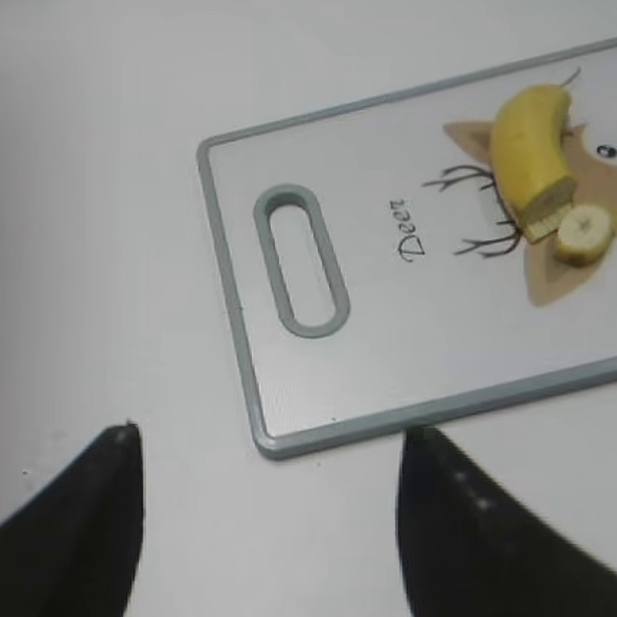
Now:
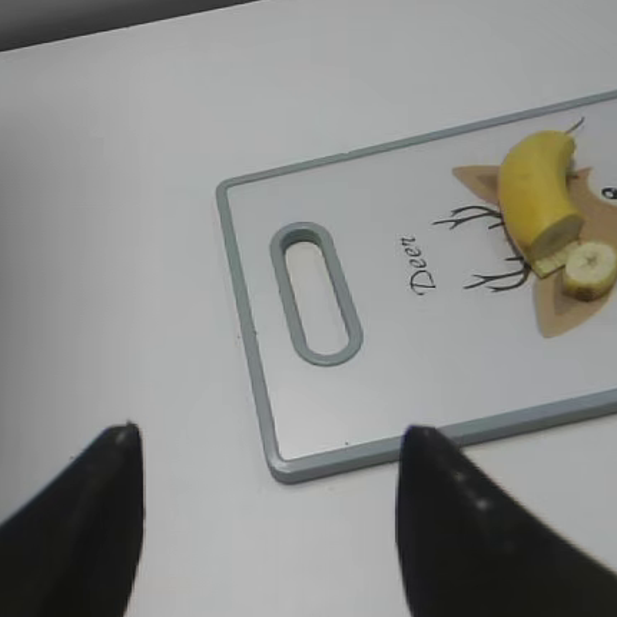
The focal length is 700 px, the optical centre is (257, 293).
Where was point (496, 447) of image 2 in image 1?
[485, 419]
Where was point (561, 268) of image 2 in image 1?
[554, 232]
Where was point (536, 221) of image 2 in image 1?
[529, 183]
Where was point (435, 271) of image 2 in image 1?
[424, 236]
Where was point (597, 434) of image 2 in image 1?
[586, 405]
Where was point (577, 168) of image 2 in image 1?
[572, 124]
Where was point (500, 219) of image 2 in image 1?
[491, 180]
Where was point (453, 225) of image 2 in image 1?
[443, 186]
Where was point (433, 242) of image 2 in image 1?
[422, 205]
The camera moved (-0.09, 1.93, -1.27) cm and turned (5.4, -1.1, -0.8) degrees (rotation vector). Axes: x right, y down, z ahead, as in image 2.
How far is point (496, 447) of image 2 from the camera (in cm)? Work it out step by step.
Match in image 1: (485, 419)
Lens distortion: small
With the camera's turn undone = (485, 419) rotated by (-5.4, 1.1, 0.8) degrees = (503, 493)
Disparity in y = 493 - 447 = 46 px
Pixels from centre = 493 - 293 = 200 px
Depth = (focal length * move down - pixels from centre * move ahead) / disparity = (700 * 1.93 - 200 * (-1.27)) / 46 = (1351 - (-254)) / 46 = 1605 / 46 = 34.9 cm
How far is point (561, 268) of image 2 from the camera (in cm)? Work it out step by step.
Match in image 1: (554, 232)
Lens distortion: small
With the camera's turn undone = (554, 232) rotated by (-5.4, 1.1, 0.8) degrees = (569, 302)
Disparity in y = 302 - 268 = 34 px
Pixels from centre = 302 - 293 = 9 px
Depth = (focal length * move down - pixels from centre * move ahead) / disparity = (700 * 1.93 - 9 * (-1.27)) / 34 = (1351 - (-11.43)) / 34 = 1362.43 / 34 = 40.1 cm
